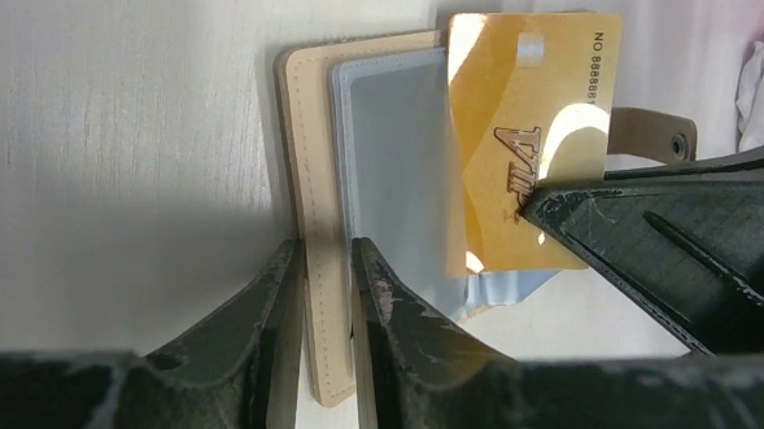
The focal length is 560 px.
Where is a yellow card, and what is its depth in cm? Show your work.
Pixel: (532, 62)
Opposite edges: (534, 14), (534, 267)
Span in the image = 267 - 14 = 253 px
Real span ≈ 8.5 cm
Distance from the camera = focal length · real span / span in the image = 560 · 8.5 / 253 = 18.8 cm
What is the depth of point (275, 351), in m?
0.082
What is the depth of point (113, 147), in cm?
11.8
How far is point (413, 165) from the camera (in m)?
0.168
